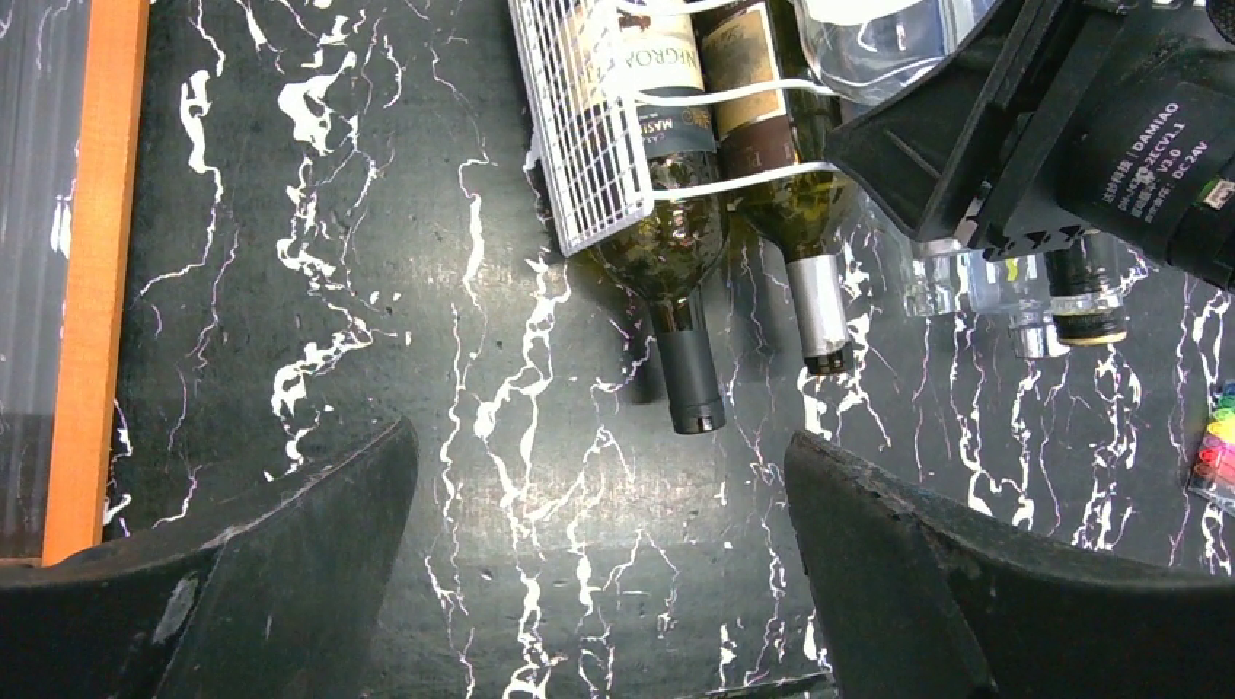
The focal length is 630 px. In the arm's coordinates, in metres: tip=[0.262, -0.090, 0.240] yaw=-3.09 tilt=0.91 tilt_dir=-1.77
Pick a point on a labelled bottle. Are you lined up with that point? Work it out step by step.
Labelled bottle: at (1082, 268)
Where the gripper would land if lowered straight down: (482, 383)
Offset right in the picture ≈ 0.270 m
Offset up in the picture ≈ 0.059 m
Picture right, in the arm's axes = (cos(yaw), sin(yaw)) = (cos(-3.09), sin(-3.09)) = (-0.999, -0.052)
Picture up, in the arm's axes = (-sin(yaw), cos(yaw)) = (0.052, -0.999)
Move = offset right × picture right + offset up × picture up = 0.270 × (-0.999, -0.052) + 0.059 × (0.052, -0.999) = (-0.267, -0.073) m
New position = tip + move = (0.262, -0.090) + (-0.267, -0.073) = (-0.005, -0.163) m
Length of the move = √((-0.267)² + (-0.073)²) = 0.277 m
Lined up (within 0.02 m)? 0.277 ≥ 0.02, so no
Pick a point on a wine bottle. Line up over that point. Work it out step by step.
Wine bottle: at (774, 124)
Where the gripper would land if lowered straight down: (482, 383)
Offset right in the picture ≈ 0.145 m
Offset up in the picture ≈ 0.140 m
Picture right, in the arm's axes = (cos(yaw), sin(yaw)) = (cos(-3.09), sin(-3.09)) = (-0.999, -0.052)
Picture up, in the arm's axes = (-sin(yaw), cos(yaw)) = (0.052, -0.999)
Move = offset right × picture right + offset up × picture up = 0.145 × (-0.999, -0.052) + 0.140 × (0.052, -0.999) = (-0.138, -0.147) m
New position = tip + move = (0.262, -0.090) + (-0.138, -0.147) = (0.124, -0.237) m
Length of the move = √((-0.138)² + (-0.147)²) = 0.202 m
Lined up already (within 0.02 m)? 0.202 ≥ 0.02, so no
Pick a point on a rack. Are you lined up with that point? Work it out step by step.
Rack: at (568, 35)
Where the gripper would land if lowered straight down: (482, 383)
Offset right in the picture ≈ 0.031 m
Offset up in the picture ≈ 0.167 m
Picture right, in the arm's axes = (cos(yaw), sin(yaw)) = (cos(-3.09), sin(-3.09)) = (-0.999, -0.052)
Picture up, in the arm's axes = (-sin(yaw), cos(yaw)) = (0.052, -0.999)
Move = offset right × picture right + offset up × picture up = 0.031 × (-0.999, -0.052) + 0.167 × (0.052, -0.999) = (-0.022, -0.168) m
New position = tip + move = (0.262, -0.090) + (-0.022, -0.168) = (0.240, -0.258) m
Length of the move = √((-0.022)² + (-0.168)²) = 0.169 m
Lined up (within 0.02 m)? 0.169 ≥ 0.02, so no
